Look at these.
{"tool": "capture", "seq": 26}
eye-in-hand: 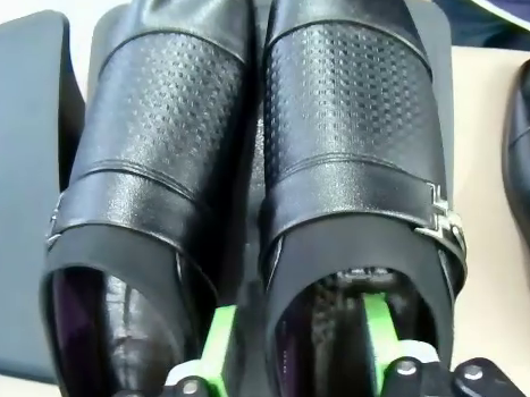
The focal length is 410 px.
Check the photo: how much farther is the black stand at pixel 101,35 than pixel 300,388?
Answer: The offset in depth of the black stand at pixel 101,35 relative to pixel 300,388 is 9.7 centimetres.
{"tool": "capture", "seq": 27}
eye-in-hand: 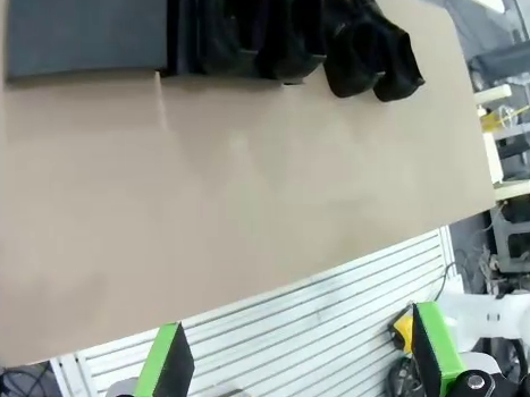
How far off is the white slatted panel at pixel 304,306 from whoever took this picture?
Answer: The range from the camera to the white slatted panel at pixel 304,306 is 82.9 centimetres.
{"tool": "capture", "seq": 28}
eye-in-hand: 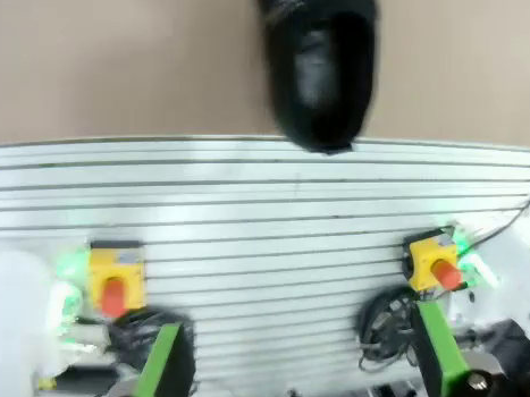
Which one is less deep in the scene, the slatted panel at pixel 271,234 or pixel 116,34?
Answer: In the depth comparison of the slatted panel at pixel 271,234 and pixel 116,34, the closer one is pixel 116,34.
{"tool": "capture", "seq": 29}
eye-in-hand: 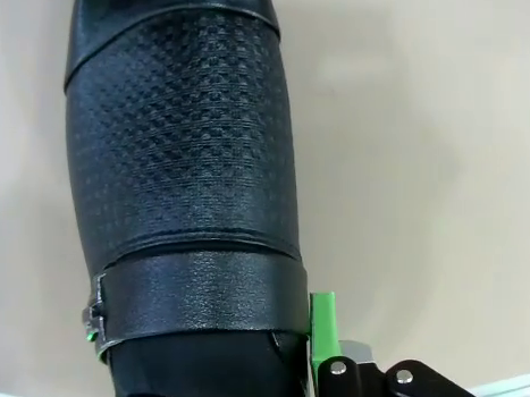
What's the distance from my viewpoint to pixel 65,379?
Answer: Pixel 65,379 lies at roughly 22.1 centimetres from the camera.
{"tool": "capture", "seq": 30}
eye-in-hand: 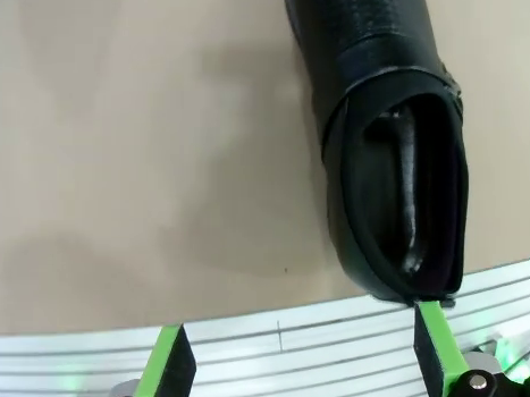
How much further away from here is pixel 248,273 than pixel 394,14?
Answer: The camera's distance to pixel 248,273 is greater than its distance to pixel 394,14 by 9.9 centimetres.
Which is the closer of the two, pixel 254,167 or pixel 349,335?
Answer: In this photo, of pixel 254,167 and pixel 349,335, the one closer to the camera is pixel 254,167.
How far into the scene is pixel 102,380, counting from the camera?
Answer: The z-distance from the camera to pixel 102,380 is 45.1 centimetres.
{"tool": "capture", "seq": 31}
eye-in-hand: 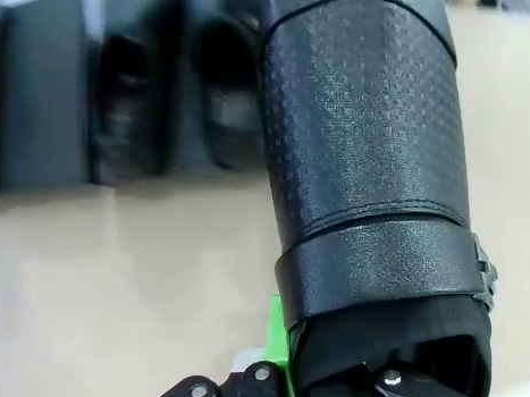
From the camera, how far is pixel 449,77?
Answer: Pixel 449,77 is at a depth of 12.5 centimetres.
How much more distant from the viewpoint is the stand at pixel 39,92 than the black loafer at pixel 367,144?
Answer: Along the optical axis, the stand at pixel 39,92 is offset behind the black loafer at pixel 367,144 by 31.6 centimetres.
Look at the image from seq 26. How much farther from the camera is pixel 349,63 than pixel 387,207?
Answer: How much farther pixel 349,63 is than pixel 387,207 from the camera: 2.9 centimetres.
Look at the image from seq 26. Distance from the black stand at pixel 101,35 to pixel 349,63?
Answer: In the real scene, pixel 349,63 and the black stand at pixel 101,35 are separated by 15.6 centimetres, point to point.
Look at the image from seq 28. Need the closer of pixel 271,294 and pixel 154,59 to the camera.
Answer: In the comparison between pixel 271,294 and pixel 154,59, the closer to the camera is pixel 154,59.
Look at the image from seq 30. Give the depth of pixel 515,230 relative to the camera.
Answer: Pixel 515,230 lies at roughly 29.7 centimetres from the camera.
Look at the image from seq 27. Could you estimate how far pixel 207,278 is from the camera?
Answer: The depth of pixel 207,278 is 58.3 centimetres.
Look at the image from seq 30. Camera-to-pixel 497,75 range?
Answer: Pixel 497,75 appears at a camera distance of 26.2 centimetres.
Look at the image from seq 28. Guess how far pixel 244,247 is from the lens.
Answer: The camera is separated from pixel 244,247 by 60.2 centimetres.
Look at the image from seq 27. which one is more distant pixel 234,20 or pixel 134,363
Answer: Of pixel 234,20 and pixel 134,363, the one sitting further away is pixel 134,363.
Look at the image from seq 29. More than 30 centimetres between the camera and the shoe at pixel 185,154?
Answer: no
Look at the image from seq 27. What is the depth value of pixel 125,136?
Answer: Seen from the camera, pixel 125,136 lies at a depth of 54.3 centimetres.
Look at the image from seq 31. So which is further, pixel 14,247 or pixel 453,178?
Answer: Of pixel 14,247 and pixel 453,178, the one sitting further away is pixel 14,247.
